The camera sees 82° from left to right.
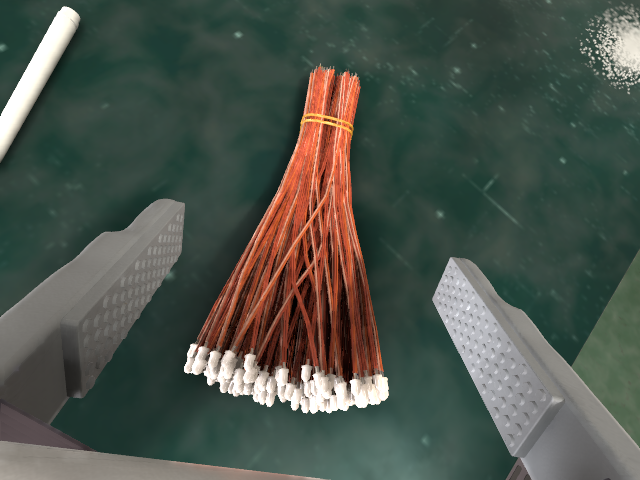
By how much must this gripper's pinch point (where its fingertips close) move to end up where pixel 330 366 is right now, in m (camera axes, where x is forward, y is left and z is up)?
(0.006, -0.005, -0.046)

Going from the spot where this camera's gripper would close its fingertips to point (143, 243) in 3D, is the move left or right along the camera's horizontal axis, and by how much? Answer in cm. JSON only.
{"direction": "left", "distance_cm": 4.9}

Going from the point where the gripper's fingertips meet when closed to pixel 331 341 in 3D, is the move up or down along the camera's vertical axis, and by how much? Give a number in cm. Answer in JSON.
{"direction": "down", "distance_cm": 3.8}

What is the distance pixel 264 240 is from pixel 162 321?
2.88 inches

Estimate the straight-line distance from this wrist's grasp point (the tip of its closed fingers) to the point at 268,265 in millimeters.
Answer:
36

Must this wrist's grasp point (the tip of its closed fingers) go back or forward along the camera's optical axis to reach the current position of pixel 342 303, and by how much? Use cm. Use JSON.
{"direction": "forward", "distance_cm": 3.8}

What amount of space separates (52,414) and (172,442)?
0.12 meters

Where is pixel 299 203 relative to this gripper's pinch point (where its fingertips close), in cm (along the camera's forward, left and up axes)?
(5.5, 1.0, 2.6)

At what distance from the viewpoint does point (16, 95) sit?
21.3cm

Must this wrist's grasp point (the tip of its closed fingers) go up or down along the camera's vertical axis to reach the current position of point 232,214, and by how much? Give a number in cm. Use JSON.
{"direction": "up", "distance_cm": 2.2}

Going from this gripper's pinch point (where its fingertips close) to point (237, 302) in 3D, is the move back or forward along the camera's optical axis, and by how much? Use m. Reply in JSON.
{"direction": "forward", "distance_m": 0.024}

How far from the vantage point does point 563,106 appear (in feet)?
0.99

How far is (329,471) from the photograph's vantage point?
0.19 m

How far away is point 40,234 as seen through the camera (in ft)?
0.66

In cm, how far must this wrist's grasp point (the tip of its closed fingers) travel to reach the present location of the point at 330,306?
3.4

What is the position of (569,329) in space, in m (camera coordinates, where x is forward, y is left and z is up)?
(0.238, -0.162, -0.058)

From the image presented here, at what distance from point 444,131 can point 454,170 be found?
0.106 feet

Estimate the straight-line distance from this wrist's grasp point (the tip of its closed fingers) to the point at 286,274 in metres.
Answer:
0.04

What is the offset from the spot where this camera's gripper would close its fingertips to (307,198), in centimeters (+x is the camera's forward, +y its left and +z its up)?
(6.0, 0.6, 2.9)

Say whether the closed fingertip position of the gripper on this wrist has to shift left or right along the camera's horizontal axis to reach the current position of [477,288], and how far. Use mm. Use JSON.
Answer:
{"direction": "right", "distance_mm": 56}
